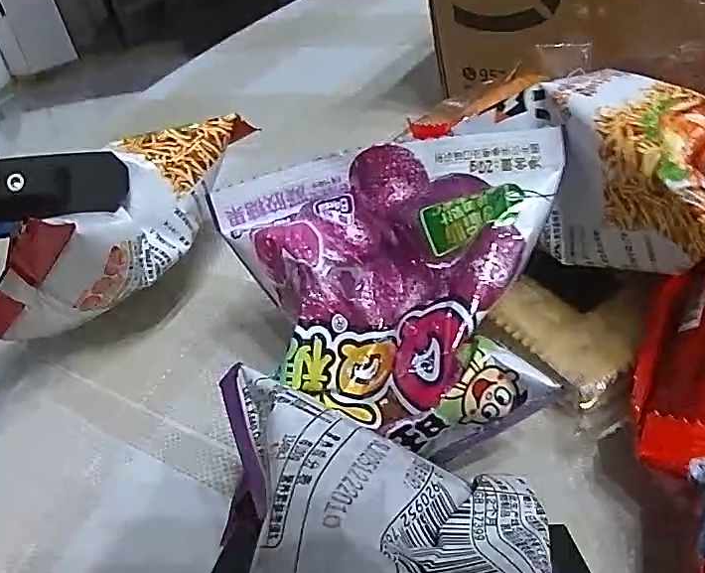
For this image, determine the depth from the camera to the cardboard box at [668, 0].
Looks like 20.0 centimeters.
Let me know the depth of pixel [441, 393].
Somewhere near 12.3 centimeters.
